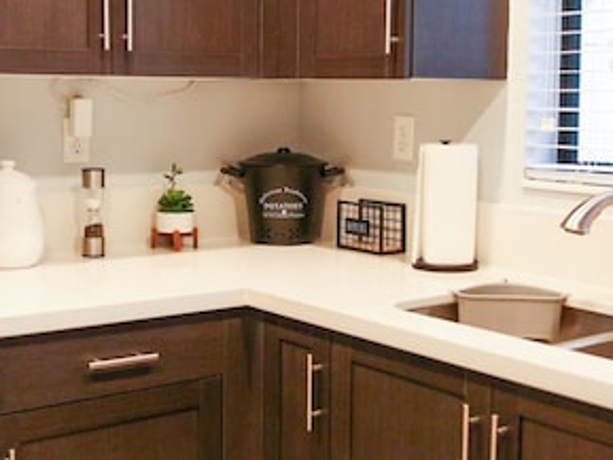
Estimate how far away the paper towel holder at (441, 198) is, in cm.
247.3
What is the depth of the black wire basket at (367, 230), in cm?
276.8
